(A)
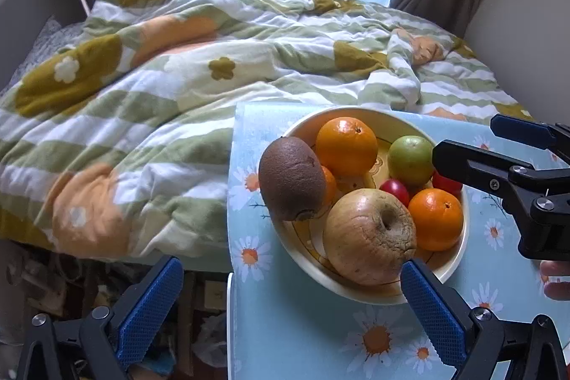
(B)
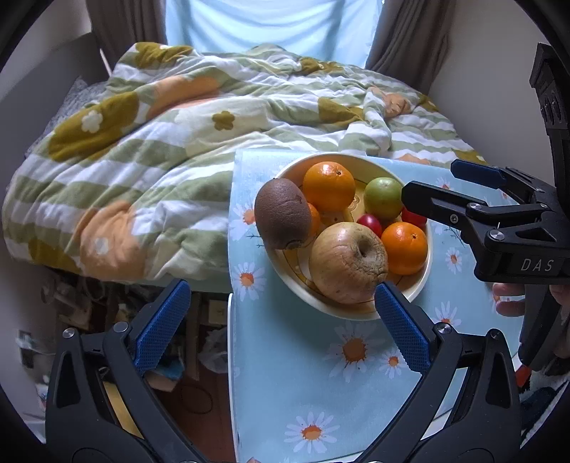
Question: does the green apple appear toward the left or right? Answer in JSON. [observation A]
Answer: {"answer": "right"}

